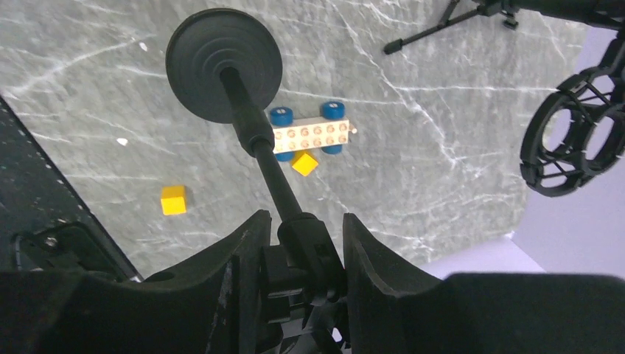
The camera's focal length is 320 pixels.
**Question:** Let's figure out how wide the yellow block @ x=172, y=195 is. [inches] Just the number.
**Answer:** 1.1

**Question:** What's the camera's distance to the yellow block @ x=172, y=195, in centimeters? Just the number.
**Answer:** 38.1

